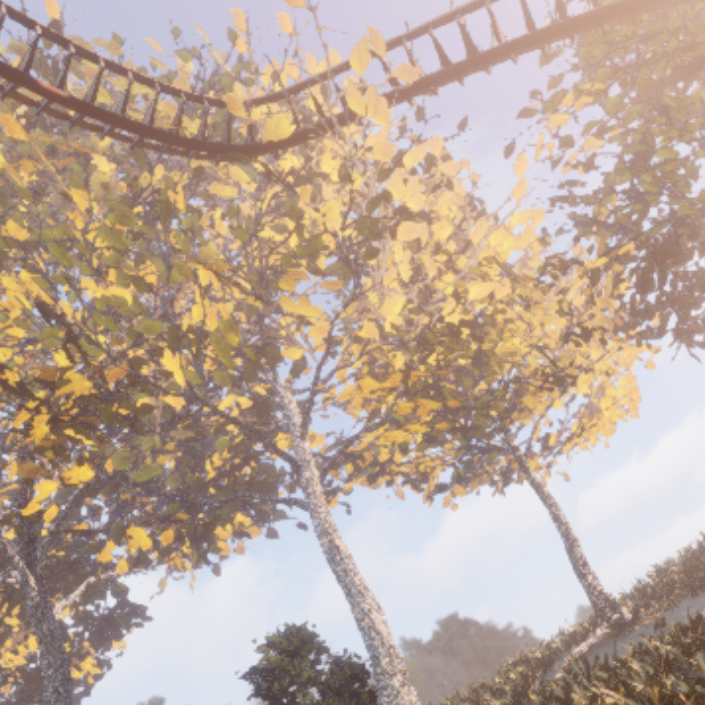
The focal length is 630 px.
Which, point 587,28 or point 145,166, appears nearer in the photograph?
point 587,28

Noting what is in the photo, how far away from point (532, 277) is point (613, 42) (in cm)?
791

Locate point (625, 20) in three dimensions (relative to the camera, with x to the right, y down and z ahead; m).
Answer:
(8.15, -9.69, 19.89)

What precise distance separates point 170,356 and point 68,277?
6.87m

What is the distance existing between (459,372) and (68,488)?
17.0 metres

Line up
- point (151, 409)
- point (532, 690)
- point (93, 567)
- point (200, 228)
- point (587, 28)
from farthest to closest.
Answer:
1. point (93, 567)
2. point (200, 228)
3. point (151, 409)
4. point (532, 690)
5. point (587, 28)

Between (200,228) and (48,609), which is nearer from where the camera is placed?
(48,609)

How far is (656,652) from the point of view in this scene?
1562cm

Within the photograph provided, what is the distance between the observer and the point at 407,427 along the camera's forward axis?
1009 inches

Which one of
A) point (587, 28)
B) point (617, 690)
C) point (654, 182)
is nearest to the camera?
point (617, 690)

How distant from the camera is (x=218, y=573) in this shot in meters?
35.4

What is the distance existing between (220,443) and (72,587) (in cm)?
1646

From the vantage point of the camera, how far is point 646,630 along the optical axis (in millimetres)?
21617

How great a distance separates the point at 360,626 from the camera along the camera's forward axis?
21.5 m

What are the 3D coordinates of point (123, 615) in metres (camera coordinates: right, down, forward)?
(-14.49, 16.83, 38.80)

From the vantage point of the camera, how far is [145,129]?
20.1 metres

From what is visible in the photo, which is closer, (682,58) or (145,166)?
(682,58)

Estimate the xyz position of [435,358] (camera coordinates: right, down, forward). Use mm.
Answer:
(3566, 428, 26953)

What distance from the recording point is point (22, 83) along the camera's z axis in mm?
17608

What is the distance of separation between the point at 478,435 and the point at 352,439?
17.9ft

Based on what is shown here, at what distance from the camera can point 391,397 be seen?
93.4 ft

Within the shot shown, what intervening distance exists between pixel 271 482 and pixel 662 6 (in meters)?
26.0

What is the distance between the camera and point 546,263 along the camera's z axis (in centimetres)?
2602
